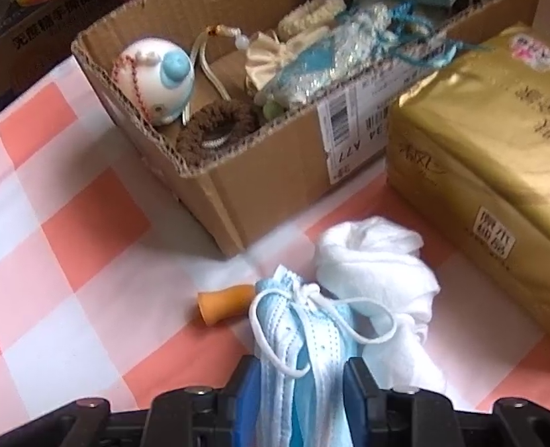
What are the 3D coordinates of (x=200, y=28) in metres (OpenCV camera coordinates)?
(-0.046, -0.118, 0.280)

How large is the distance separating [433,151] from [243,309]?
0.343ft

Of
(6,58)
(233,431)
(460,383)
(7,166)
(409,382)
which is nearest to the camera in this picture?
(233,431)

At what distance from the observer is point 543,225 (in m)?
0.153

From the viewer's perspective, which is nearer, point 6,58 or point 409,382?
point 409,382

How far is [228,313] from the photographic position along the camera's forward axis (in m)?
0.213

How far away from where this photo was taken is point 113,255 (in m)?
0.250

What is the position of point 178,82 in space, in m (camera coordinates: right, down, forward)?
(-0.050, -0.072, 0.243)

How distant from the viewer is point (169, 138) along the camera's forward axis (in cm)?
26.8

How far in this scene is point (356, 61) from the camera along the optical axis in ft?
0.688

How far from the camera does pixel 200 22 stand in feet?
0.908

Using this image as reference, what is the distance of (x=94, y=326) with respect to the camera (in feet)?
0.761

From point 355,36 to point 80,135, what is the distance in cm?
18.4

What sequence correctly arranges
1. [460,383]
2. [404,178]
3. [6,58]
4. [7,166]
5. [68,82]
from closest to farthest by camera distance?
[460,383] < [404,178] < [7,166] < [68,82] < [6,58]

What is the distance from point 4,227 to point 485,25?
11.68 inches

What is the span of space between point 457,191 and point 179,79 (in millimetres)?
146

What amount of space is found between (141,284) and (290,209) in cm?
8.2

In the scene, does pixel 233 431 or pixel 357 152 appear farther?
pixel 357 152

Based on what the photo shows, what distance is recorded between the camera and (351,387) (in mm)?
120

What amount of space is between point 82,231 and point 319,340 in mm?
176

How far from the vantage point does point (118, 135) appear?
292mm

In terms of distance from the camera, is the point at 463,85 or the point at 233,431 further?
the point at 463,85

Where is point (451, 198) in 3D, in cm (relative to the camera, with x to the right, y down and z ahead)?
(7.2, -1.1, 19.3)
